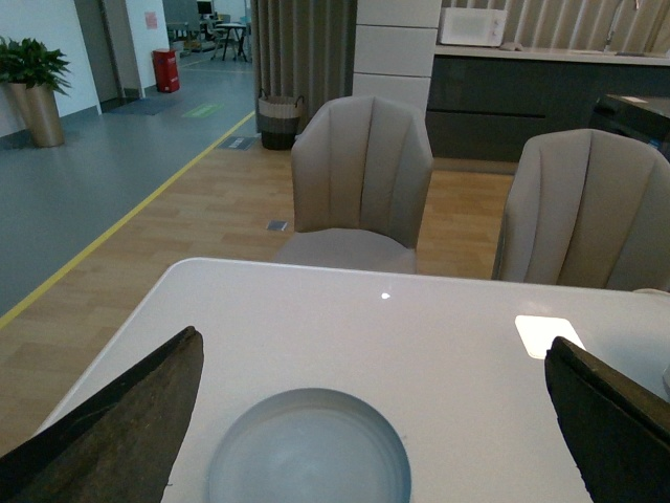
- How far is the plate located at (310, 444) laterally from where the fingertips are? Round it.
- left: 3 cm
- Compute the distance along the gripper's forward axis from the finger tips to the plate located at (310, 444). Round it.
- 22 cm
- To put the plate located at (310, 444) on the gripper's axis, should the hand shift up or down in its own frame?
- down
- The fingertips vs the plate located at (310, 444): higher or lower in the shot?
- higher
